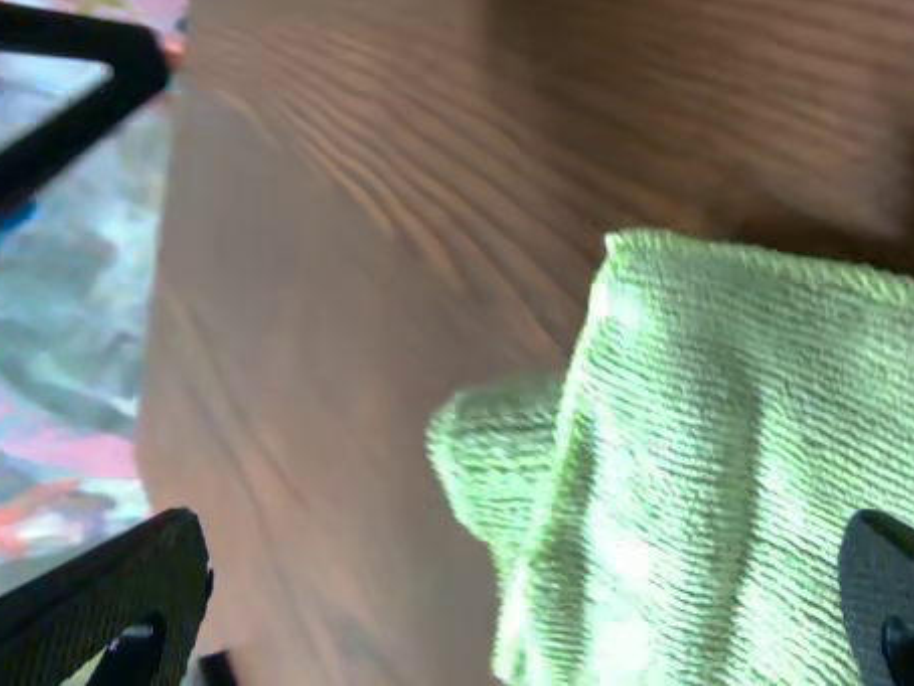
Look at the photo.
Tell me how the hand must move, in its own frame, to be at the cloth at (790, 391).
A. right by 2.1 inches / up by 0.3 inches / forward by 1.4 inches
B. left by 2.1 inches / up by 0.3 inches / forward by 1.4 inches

A.

